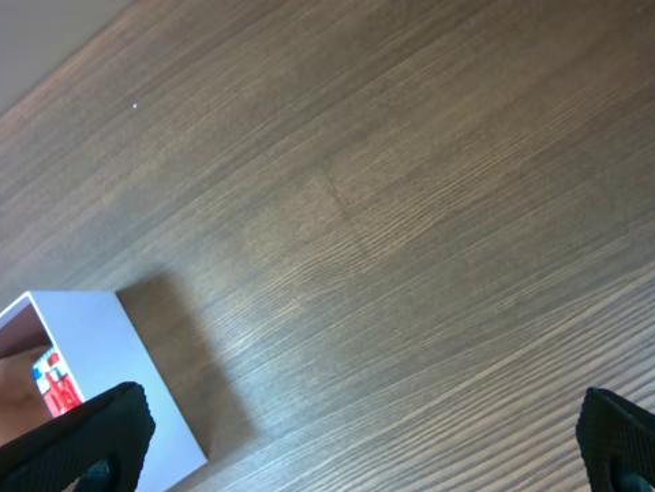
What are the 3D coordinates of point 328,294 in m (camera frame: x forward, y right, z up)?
(0.390, 0.002, -0.042)

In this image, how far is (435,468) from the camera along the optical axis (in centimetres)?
34.7

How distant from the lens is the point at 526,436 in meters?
0.328

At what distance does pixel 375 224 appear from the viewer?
38.4 centimetres

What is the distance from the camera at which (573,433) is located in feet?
1.043

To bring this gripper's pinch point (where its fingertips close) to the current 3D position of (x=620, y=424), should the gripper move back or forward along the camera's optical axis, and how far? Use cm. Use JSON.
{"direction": "back", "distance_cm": 2.0}

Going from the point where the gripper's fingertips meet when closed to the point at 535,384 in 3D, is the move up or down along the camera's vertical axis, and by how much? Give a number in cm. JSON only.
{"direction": "down", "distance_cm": 7.3}

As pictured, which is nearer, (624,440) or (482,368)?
(624,440)

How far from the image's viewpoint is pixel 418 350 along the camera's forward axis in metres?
0.361

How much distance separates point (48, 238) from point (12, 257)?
0.051 m

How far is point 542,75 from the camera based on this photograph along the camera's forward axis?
353 mm

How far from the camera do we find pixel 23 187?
515 millimetres

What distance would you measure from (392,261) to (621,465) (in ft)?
0.990

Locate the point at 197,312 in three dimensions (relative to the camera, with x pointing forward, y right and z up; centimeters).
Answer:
(42.9, -12.2, -6.2)

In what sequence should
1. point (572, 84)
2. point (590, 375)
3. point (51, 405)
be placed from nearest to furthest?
point (590, 375) < point (572, 84) < point (51, 405)

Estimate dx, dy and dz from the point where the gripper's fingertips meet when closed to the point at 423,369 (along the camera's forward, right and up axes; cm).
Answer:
(26.3, 7.2, -6.7)

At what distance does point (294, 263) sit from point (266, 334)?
0.068 m

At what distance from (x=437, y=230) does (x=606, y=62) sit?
0.630 ft

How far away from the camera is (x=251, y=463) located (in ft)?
1.298

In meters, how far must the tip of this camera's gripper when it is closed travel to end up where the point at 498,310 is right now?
0.282

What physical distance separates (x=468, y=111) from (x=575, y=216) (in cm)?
12.4

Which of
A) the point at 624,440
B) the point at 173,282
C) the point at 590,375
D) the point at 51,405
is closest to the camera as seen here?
the point at 624,440

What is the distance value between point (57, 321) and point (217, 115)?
0.232m

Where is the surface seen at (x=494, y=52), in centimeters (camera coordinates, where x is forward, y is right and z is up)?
(36.7, 14.4, 16.6)

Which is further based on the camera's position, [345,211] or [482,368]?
[345,211]

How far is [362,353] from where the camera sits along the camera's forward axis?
0.375 metres

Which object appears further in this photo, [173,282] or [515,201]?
[173,282]
